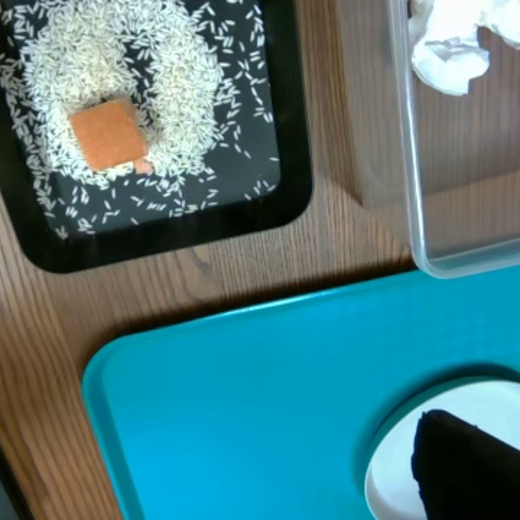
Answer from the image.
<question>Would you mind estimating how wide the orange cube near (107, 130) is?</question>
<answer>Just about 3.6 cm.</answer>
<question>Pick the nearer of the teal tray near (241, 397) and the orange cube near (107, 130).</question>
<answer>I'd say the orange cube.</answer>
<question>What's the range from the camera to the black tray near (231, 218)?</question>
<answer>Looks like 32.8 cm.</answer>
